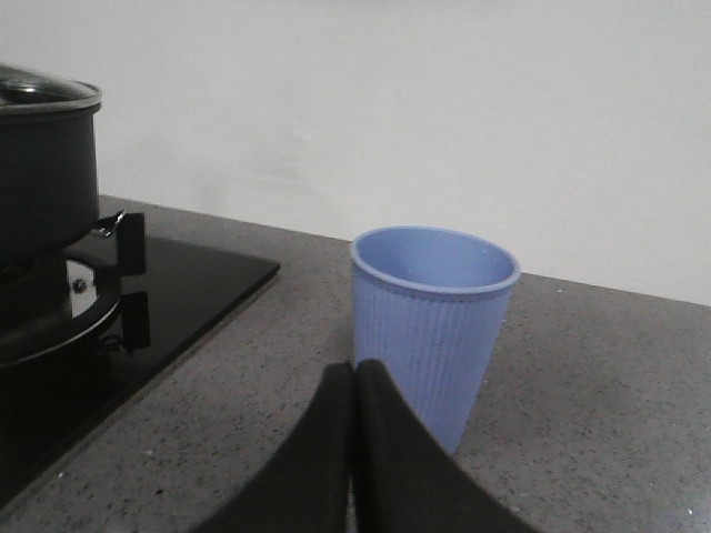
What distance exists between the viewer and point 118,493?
9.90 inches

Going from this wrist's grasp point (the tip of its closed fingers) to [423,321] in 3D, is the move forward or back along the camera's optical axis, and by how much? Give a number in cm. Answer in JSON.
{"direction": "forward", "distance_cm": 11.8}

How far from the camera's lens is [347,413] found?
0.091 metres

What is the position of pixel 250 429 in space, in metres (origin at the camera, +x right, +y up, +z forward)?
(-0.059, -0.095, 0.297)

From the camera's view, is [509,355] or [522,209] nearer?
[509,355]

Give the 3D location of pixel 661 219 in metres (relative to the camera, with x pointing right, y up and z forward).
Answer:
(0.266, 0.031, 0.484)

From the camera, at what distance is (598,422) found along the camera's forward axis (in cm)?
32.7

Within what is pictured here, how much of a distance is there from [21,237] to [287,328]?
178 millimetres

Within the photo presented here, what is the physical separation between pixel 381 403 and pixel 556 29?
46.3 cm

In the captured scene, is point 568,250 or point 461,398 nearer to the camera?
point 461,398

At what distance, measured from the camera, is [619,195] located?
487mm

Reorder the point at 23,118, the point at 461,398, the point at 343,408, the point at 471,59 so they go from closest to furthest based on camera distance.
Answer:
the point at 343,408, the point at 461,398, the point at 23,118, the point at 471,59

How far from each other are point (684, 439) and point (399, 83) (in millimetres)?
366

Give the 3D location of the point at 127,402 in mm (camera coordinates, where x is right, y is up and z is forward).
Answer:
(-131, -84, 310)

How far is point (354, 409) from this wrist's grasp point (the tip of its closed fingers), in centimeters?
2.5

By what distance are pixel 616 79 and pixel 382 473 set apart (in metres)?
0.482

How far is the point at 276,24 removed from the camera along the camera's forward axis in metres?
0.532

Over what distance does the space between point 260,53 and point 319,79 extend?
65 mm

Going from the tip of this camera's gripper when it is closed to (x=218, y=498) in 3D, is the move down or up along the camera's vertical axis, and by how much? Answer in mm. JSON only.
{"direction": "down", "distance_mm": 80}

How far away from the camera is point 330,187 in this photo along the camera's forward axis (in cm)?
56.3

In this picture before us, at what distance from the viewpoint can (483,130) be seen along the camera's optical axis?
0.506 m

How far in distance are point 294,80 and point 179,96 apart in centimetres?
13.2

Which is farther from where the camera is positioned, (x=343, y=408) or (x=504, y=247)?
(x=504, y=247)

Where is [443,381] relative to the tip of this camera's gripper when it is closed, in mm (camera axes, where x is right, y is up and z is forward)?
(38, -26, 132)

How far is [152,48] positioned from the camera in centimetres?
57.1

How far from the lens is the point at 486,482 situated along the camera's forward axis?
0.274m

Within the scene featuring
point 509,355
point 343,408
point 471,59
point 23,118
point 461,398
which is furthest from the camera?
point 471,59
